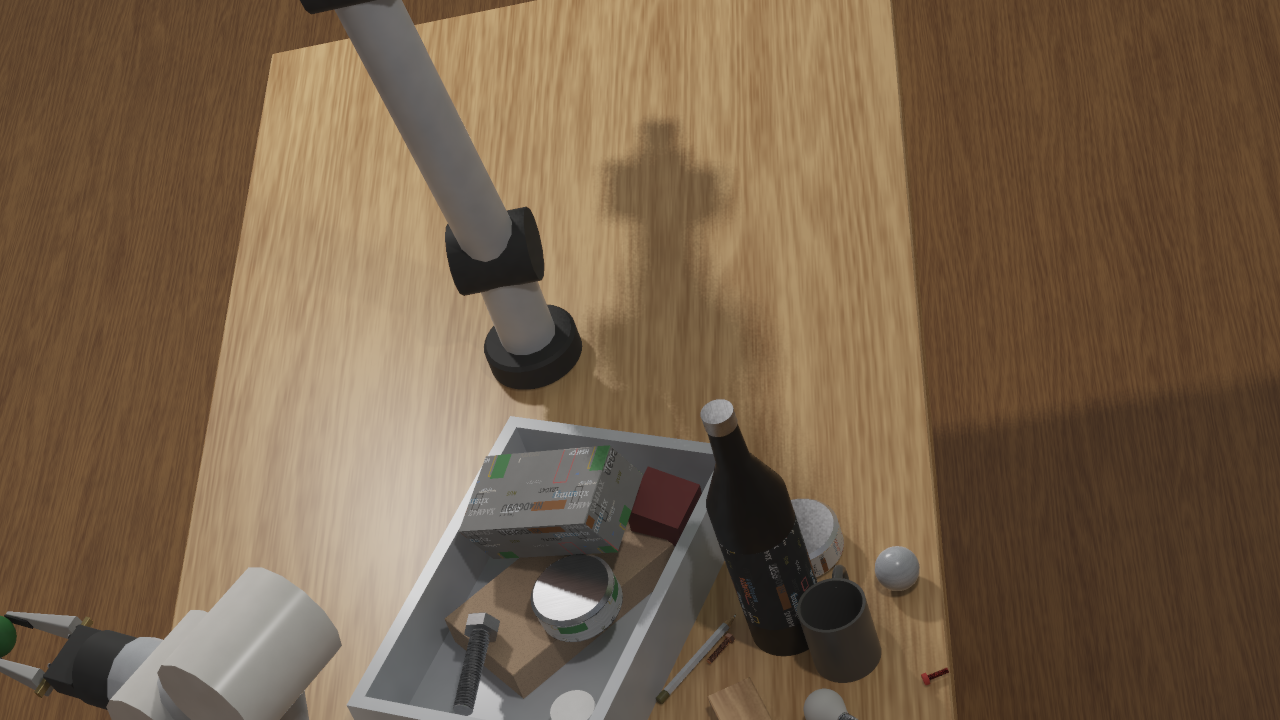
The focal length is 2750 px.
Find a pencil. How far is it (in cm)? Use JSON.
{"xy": [694, 661], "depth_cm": 263.1}
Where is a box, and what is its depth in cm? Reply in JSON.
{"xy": [551, 503], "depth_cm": 265.1}
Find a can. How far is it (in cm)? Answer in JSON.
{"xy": [576, 597], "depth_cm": 263.2}
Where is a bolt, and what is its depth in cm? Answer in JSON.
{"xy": [722, 646], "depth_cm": 263.7}
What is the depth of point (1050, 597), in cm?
356.2
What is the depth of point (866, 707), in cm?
254.9
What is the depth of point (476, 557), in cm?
278.0
